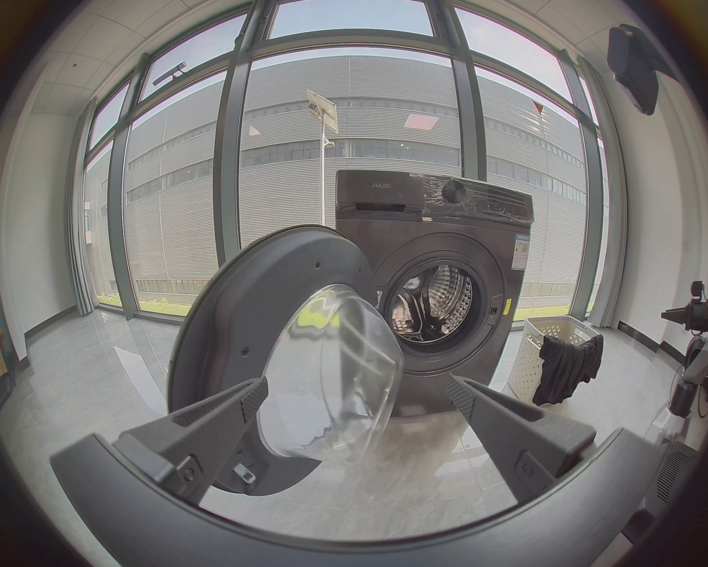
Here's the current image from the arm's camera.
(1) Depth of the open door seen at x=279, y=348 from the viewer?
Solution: 19 cm
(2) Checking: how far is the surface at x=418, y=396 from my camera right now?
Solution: 60 cm
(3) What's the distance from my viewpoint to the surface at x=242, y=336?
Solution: 15 cm
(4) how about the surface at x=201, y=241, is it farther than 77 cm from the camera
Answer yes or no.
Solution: yes
